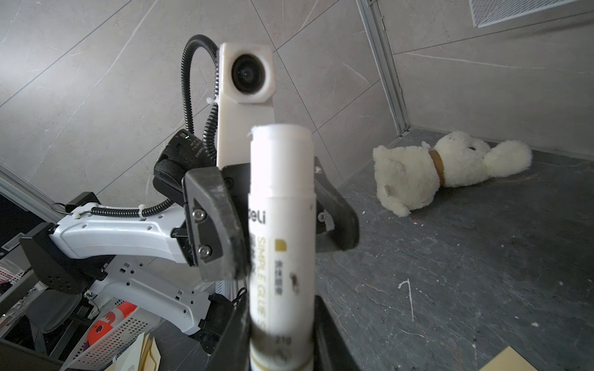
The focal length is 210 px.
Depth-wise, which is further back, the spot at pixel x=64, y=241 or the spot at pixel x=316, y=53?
The spot at pixel x=316, y=53
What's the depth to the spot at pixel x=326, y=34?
613 mm
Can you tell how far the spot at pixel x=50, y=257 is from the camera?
272 mm
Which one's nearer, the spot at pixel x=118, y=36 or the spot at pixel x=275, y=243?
The spot at pixel x=275, y=243
